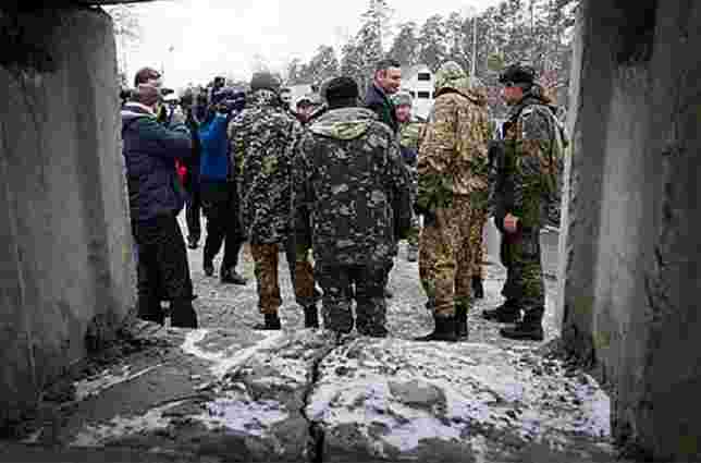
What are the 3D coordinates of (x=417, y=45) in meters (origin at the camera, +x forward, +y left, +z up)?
(59.31, -6.56, 18.23)

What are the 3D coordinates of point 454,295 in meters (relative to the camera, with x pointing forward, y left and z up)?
(4.51, -0.77, -0.48)

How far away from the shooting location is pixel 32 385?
6.15 ft

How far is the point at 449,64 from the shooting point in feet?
13.8

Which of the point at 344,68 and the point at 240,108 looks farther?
the point at 344,68

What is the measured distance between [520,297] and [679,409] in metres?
3.20

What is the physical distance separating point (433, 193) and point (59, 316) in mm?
2583

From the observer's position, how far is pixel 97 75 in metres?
2.43

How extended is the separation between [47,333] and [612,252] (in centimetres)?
186

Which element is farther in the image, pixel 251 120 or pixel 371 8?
pixel 371 8

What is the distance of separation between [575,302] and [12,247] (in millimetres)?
1912

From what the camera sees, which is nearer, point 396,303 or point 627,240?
point 627,240

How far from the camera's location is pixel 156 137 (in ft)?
12.6

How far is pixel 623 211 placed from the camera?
1.80 m

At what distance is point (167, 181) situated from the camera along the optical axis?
3971 mm

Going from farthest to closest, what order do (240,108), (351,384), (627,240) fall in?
1. (240,108)
2. (351,384)
3. (627,240)

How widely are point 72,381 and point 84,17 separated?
4.44 feet

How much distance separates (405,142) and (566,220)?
441 centimetres

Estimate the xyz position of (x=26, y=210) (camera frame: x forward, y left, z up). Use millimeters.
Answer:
(1890, 1011, 65)

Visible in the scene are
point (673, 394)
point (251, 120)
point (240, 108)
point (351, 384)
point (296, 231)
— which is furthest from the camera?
point (240, 108)

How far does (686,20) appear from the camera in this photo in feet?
4.28

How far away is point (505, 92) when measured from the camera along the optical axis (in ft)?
14.9

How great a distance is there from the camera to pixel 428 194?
13.4 feet
